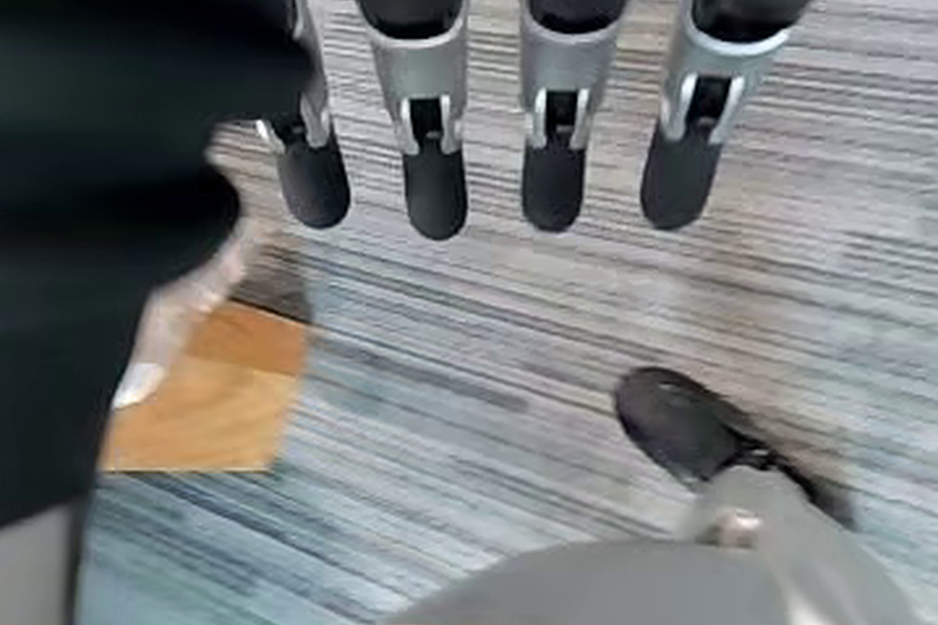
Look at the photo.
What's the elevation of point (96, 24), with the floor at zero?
550 mm.

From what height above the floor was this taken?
592 mm.

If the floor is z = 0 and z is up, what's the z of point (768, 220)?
0 mm.

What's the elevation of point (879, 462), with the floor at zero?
0 mm.

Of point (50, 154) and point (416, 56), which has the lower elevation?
Point (416, 56).

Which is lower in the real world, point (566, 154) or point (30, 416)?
Point (566, 154).

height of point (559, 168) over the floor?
416 mm.

